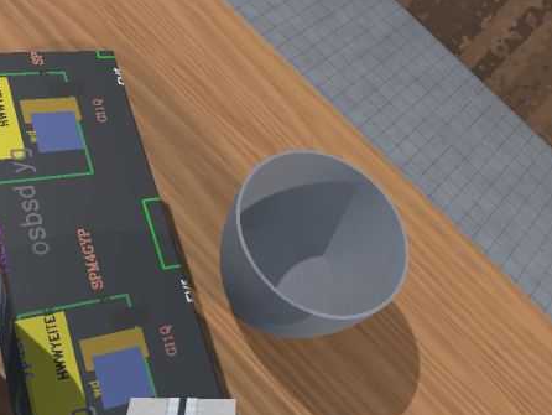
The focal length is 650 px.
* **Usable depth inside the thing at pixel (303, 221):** 3.8 centimeters
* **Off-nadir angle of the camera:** 38°
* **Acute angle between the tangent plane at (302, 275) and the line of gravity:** 90°
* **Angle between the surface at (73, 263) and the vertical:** 90°
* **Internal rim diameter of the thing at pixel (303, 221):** 5.7 centimeters
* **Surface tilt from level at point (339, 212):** 79°
